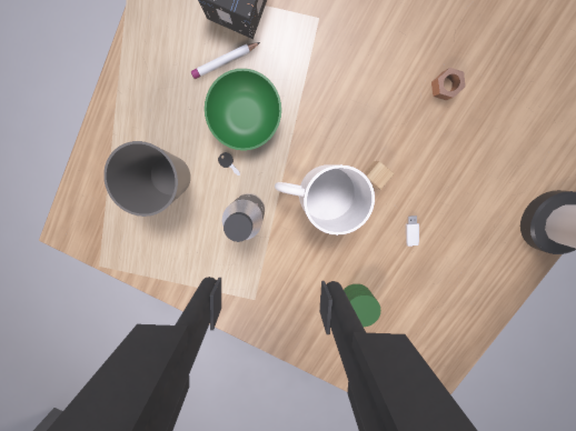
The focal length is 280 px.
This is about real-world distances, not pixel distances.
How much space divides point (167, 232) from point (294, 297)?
22.0 centimetres

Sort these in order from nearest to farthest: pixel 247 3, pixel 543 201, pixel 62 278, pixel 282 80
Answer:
pixel 247 3, pixel 282 80, pixel 543 201, pixel 62 278

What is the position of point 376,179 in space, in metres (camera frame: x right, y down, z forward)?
(0.117, -0.047, 0.391)

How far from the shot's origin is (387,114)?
40.3cm

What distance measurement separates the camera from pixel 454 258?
44.4cm

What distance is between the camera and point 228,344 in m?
1.357

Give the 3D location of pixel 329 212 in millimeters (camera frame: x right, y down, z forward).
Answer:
(59, -2, 420)

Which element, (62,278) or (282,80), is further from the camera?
(62,278)

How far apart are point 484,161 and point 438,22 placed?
0.636 feet

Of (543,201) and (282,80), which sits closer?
(282,80)

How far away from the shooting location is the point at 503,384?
4.753ft

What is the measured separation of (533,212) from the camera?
42.1 cm

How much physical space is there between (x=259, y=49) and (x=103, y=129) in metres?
0.245

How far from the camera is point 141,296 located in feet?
4.249

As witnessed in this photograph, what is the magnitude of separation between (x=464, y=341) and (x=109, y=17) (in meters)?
1.520

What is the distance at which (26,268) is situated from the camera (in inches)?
49.14

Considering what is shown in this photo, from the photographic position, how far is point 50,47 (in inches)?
43.03

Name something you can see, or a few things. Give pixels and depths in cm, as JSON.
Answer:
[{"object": "cylinder", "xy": [364, 303], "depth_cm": 40.9}, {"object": "bowl", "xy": [242, 109], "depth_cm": 38.9}, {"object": "block", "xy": [378, 174], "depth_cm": 39.0}, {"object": "key", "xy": [227, 161], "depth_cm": 40.1}, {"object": "plug", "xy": [411, 231], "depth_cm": 42.5}, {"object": "bottle", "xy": [240, 221], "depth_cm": 29.3}]
